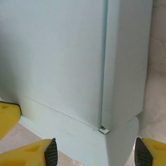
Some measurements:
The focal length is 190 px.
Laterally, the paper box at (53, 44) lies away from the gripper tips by 3 cm to the left.
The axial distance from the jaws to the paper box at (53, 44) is 5 cm.
